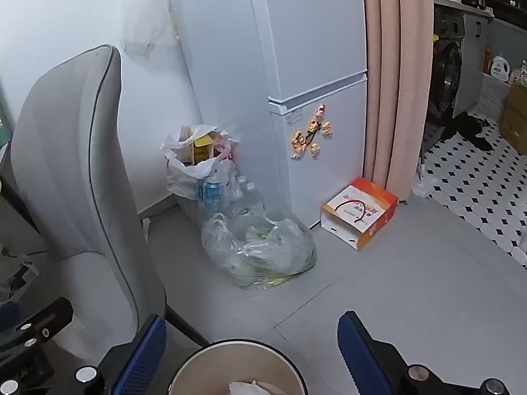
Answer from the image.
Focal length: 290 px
The trash located at x=264, y=248 width, in cm? No need to be exact.
Answer:
around 36 centimeters
Which is further off, the trash located at x=264, y=248 or the white fridge?
Answer:
the trash
